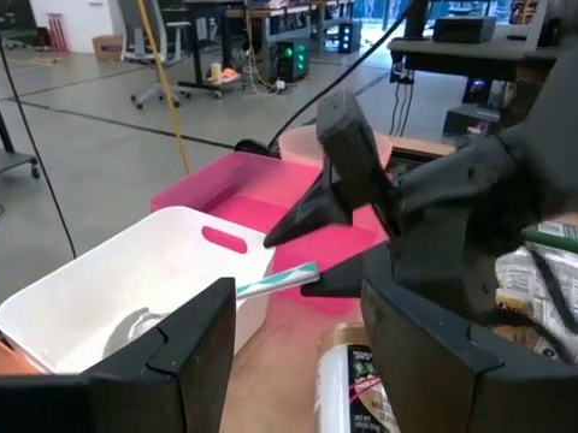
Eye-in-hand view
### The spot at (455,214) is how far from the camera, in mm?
217

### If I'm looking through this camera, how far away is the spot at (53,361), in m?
0.301

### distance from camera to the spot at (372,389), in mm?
249

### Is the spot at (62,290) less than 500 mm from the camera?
yes

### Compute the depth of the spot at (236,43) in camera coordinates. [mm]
4328

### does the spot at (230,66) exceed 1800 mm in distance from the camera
yes

